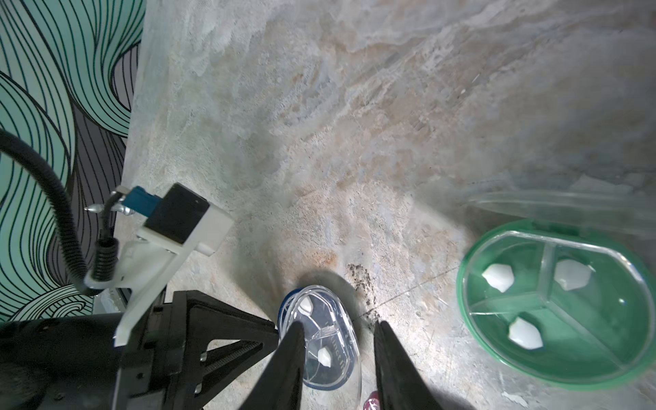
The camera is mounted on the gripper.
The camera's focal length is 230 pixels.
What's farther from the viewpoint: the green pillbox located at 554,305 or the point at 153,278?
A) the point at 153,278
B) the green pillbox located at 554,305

A

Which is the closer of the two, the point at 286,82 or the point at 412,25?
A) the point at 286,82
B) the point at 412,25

B

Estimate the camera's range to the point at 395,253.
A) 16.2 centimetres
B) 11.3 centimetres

A

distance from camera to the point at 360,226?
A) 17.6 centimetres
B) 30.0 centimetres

A

